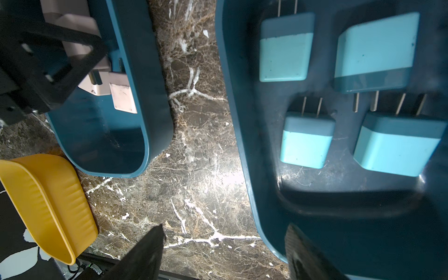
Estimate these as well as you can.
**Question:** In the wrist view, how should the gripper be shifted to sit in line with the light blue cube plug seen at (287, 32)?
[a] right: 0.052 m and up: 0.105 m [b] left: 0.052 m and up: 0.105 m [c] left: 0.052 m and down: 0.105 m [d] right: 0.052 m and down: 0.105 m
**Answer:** a

